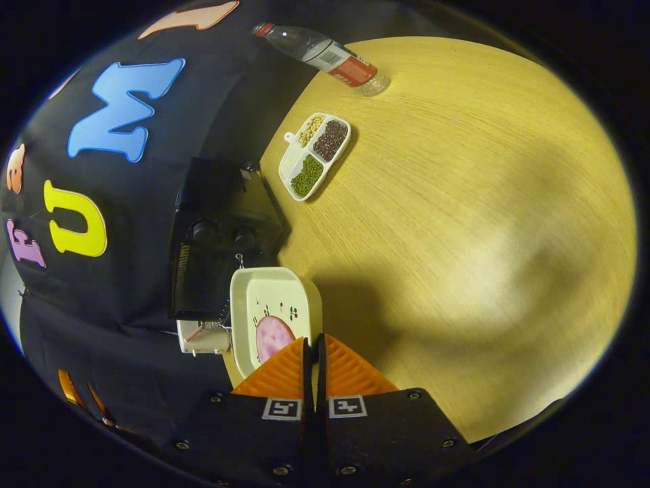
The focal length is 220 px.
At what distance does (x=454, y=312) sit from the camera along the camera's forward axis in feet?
0.492

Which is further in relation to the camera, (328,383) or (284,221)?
(284,221)

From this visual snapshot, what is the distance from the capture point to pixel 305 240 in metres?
0.325

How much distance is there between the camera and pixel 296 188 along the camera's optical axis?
34.2 cm

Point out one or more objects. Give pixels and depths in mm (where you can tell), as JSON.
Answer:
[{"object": "small pale box", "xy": [204, 337], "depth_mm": 494}, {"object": "white dish", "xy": [271, 298], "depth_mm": 193}, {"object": "table", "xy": [451, 237], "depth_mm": 164}, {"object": "oven", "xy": [221, 230], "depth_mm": 296}, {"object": "plastic bottle", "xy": [322, 54]}]

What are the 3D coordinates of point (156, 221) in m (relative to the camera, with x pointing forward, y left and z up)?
(0.498, 0.498, 0.079)

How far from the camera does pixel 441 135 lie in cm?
17.1

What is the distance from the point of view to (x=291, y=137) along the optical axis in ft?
1.216

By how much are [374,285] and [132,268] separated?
0.806 metres

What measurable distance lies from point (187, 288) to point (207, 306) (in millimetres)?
84

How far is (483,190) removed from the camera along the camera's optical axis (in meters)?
0.142

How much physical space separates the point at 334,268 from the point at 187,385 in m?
1.230

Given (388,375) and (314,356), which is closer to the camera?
(314,356)

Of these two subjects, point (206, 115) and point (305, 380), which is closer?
point (305, 380)

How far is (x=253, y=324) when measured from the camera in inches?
8.60

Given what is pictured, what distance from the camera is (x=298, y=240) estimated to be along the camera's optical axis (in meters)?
0.339

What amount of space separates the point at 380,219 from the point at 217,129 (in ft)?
1.534

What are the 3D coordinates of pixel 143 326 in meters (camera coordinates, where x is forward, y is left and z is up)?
(0.611, 0.761, -0.394)
